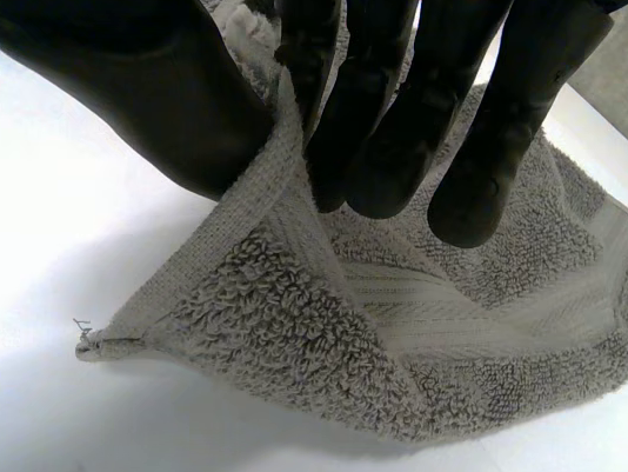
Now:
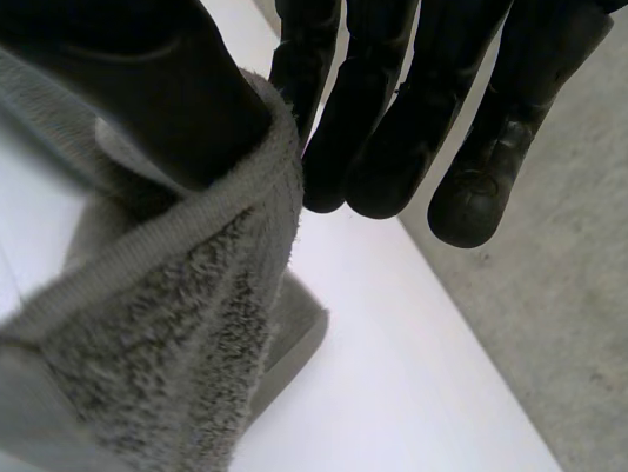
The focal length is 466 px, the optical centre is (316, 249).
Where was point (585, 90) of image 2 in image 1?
out of view
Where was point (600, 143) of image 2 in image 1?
out of view
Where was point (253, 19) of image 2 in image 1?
out of view
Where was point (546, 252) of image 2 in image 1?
out of view
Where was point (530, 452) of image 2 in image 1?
out of view
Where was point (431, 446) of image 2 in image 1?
out of view
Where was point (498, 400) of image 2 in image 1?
out of view
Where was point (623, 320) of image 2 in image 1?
out of view
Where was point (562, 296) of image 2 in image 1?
out of view
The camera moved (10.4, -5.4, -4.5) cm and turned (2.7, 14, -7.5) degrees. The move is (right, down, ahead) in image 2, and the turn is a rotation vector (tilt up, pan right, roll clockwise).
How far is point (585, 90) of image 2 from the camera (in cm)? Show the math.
Match in image 1: out of view, so can't triangulate
Depth ≈ 55.7 cm
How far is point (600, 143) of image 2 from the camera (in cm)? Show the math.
Match in image 1: out of view, so can't triangulate
Depth ≈ 55.5 cm
